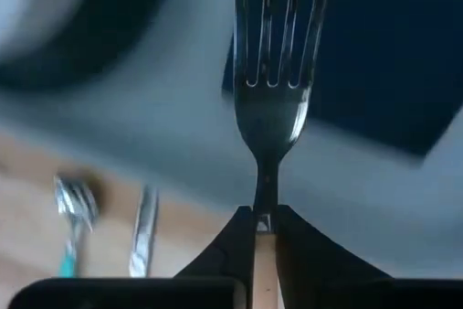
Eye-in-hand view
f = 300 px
Q: Consider two claims. First: the spoon at (74, 197) is farther from the lens than the fork at (271, 103). Second: the fork at (271, 103) is farther from the lens than the spoon at (74, 197). Which one is correct, the second claim or the first claim?
A: the first claim
Q: Using screen coordinates where y increases downward, is the dy needed to move a cursor from the fork at (271, 103) to the spoon at (74, 197) negative or positive?
A: positive
Q: Hauling the fork at (271, 103) over to the spoon at (74, 197), which side of the fork at (271, 103) is the leading side, left or right?
A: left
Q: From the camera's view, is the claim 'the fork at (271, 103) is not right of the spoon at (74, 197)' mistaken?
A: yes
Q: If the fork at (271, 103) and the spoon at (74, 197) were lined up directly in front of the lens without changing how far each is from it, which would be at least partly hidden, the spoon at (74, 197) or the fork at (271, 103)?
A: the spoon
